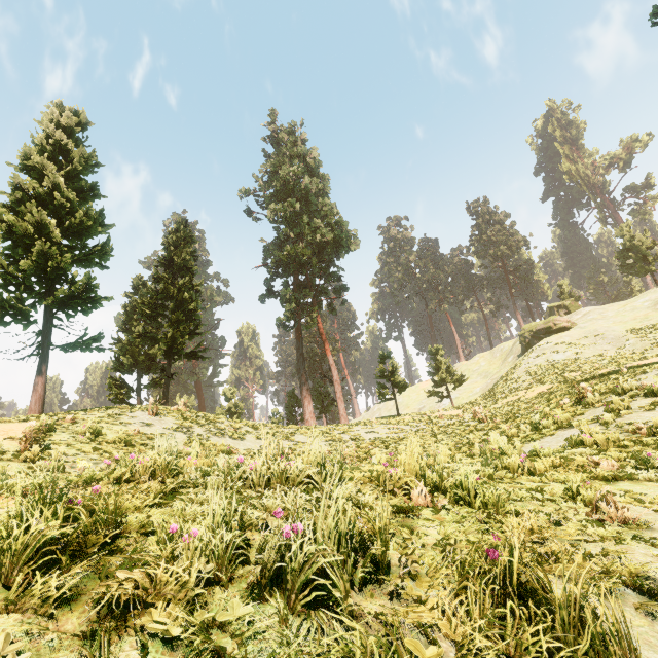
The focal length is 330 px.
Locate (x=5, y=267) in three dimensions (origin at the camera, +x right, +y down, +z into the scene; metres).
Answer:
(-13.06, -2.47, 13.29)

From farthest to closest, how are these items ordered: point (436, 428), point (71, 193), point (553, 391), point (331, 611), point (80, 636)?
point (553, 391), point (436, 428), point (71, 193), point (331, 611), point (80, 636)

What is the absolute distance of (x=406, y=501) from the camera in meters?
2.94

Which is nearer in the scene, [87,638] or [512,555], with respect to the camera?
[87,638]

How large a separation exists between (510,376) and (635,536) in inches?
1296

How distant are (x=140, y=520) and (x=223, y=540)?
2.91 ft

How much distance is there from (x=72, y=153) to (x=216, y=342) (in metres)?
58.1

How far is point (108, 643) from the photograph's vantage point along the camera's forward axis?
1.19m

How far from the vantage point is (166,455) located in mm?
3268

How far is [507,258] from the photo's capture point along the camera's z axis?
69.9 m

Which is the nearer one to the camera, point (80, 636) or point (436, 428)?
point (80, 636)

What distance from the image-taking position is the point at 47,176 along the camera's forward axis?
15.2 meters

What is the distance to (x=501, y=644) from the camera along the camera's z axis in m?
1.20

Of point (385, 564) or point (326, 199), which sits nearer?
point (385, 564)

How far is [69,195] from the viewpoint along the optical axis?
15.1 meters

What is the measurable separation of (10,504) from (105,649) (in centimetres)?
206

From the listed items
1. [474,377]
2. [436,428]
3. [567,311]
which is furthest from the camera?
[474,377]

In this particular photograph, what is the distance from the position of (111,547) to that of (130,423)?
1290 centimetres

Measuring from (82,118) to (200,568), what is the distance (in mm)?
24209

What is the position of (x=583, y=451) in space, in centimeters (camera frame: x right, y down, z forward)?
(475, 229, 614)

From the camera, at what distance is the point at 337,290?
129ft

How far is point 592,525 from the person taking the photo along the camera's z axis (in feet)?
8.98

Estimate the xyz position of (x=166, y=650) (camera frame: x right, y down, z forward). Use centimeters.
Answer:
(-59, 115, 118)
